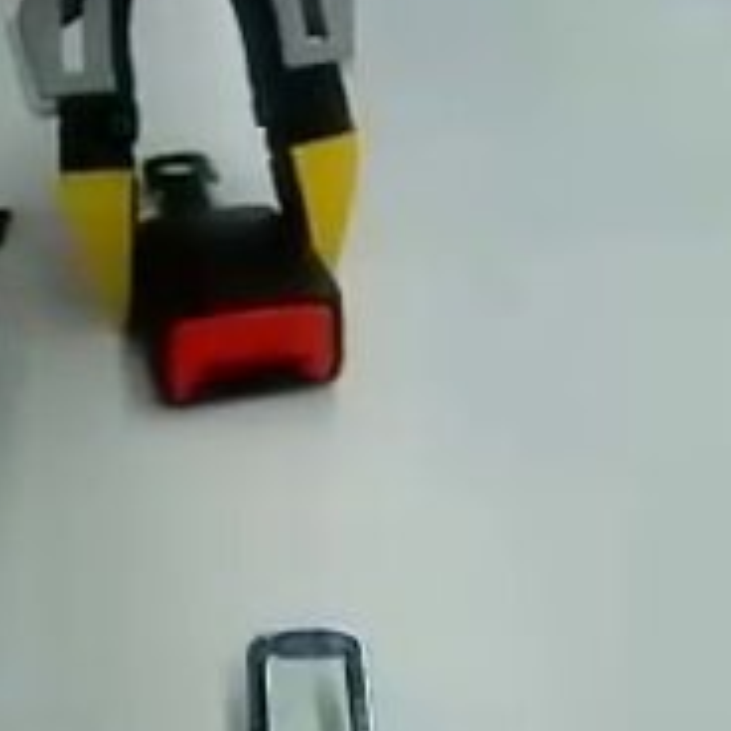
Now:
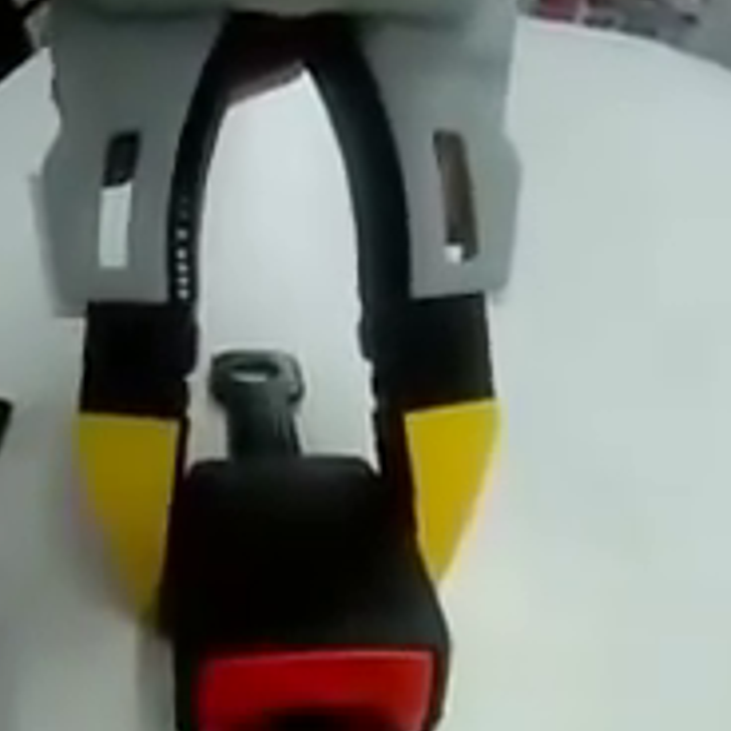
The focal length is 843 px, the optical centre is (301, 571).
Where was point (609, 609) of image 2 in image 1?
[495, 325]
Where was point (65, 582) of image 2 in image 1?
[59, 315]
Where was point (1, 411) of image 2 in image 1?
[2, 216]
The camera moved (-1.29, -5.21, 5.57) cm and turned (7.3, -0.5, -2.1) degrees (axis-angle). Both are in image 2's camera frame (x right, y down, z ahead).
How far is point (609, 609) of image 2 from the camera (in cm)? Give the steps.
In image 1: (495, 325)
Lens distortion: too large to triangulate
Depth ~ 20.4 cm
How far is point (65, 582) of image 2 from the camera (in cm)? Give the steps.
In image 1: (59, 315)
Lens distortion: too large to triangulate
Depth ~ 19.9 cm
